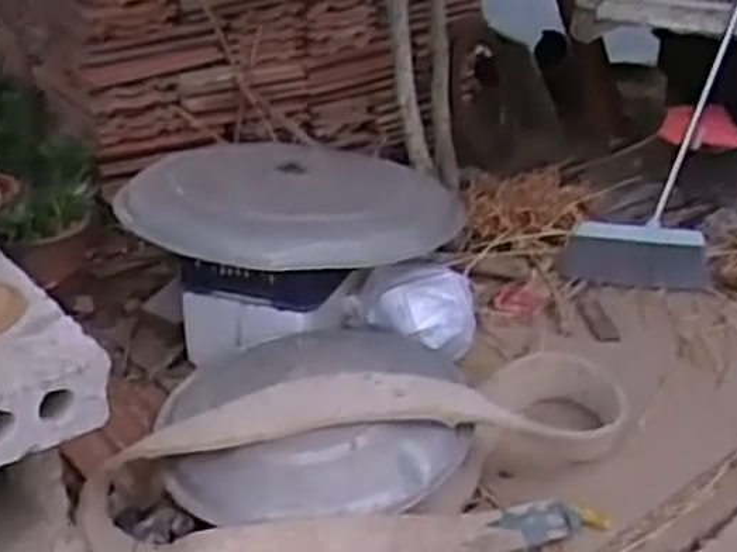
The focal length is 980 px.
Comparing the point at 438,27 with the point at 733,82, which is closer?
the point at 733,82

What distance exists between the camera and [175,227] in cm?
161.6

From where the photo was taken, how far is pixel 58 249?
2159 mm

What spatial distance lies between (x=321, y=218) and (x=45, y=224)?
2.415 feet

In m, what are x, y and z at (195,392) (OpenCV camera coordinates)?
(-0.266, 0.179, 1.488)

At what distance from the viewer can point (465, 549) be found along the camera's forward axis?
50.53 inches

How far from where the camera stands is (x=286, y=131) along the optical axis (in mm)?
2445

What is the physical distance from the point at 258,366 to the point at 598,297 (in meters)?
0.877

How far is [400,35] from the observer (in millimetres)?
2346

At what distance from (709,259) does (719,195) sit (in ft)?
0.894

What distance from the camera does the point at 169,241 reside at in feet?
5.339

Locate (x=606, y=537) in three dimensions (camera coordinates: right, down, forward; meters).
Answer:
(0.327, 0.359, 1.356)

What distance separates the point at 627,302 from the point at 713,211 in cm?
40.2

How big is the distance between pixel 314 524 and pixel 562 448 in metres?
0.552

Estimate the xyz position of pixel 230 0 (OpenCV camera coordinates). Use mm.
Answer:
(-336, -670, 2359)

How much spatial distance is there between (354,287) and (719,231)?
3.285 feet

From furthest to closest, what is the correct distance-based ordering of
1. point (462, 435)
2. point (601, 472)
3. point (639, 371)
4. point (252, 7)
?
point (252, 7) > point (639, 371) > point (601, 472) > point (462, 435)

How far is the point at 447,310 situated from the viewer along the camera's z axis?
67.01 inches

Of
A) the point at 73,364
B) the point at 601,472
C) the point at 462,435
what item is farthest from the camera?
the point at 601,472

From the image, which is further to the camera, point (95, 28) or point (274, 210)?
point (95, 28)

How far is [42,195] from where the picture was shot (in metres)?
2.054

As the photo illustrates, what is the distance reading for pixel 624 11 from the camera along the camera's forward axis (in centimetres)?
223.5
